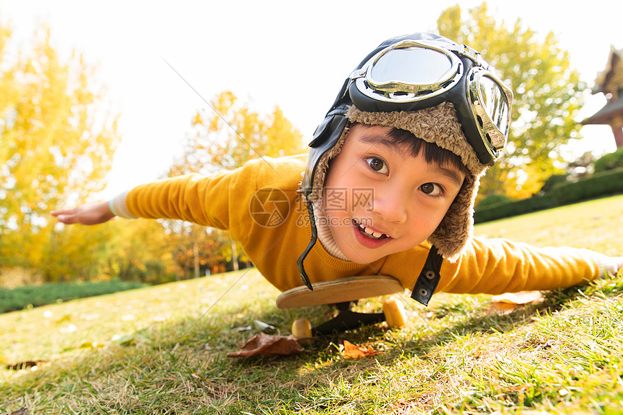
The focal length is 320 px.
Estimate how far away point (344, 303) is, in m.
0.410
